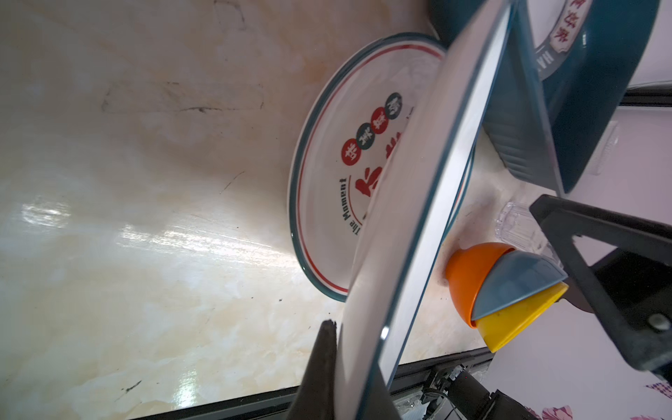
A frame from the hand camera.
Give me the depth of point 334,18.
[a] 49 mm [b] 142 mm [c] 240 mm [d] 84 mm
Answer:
b
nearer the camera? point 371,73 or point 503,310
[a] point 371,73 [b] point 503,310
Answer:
a
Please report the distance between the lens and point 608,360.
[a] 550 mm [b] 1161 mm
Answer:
a
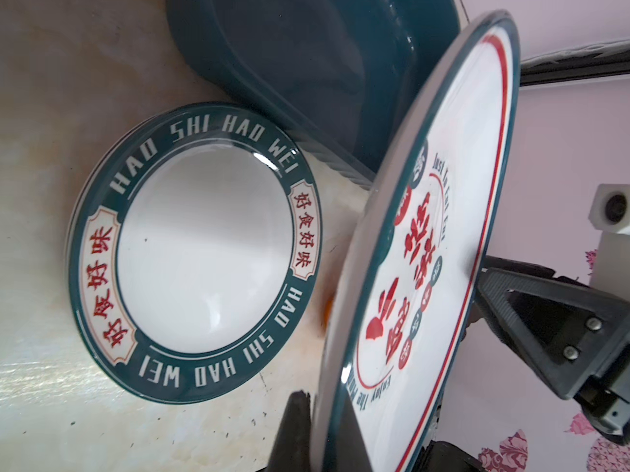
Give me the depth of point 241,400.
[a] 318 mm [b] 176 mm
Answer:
a
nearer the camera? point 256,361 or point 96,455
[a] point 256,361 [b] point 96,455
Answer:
b
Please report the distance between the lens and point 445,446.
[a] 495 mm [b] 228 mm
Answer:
a
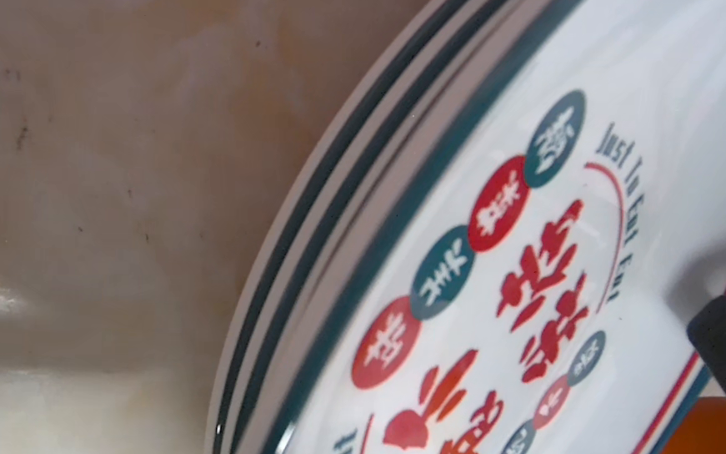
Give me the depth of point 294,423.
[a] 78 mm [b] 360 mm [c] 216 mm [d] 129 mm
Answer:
a
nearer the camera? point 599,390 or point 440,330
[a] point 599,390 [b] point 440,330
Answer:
b
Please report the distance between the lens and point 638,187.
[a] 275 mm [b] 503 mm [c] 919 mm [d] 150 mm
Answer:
d
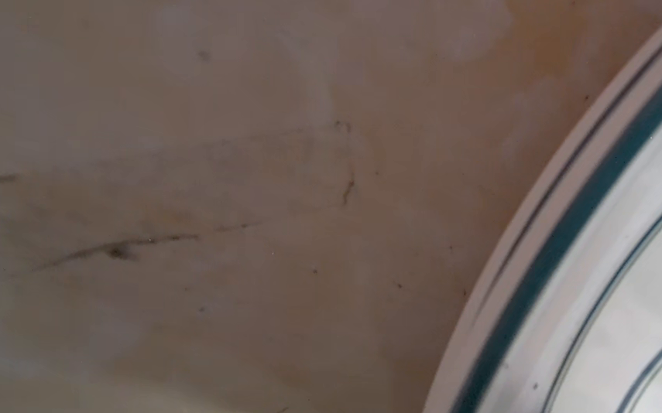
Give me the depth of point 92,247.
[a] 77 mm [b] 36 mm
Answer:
a
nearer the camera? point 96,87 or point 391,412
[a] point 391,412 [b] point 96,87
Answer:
b
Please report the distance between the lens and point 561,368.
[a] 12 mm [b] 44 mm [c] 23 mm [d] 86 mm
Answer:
d
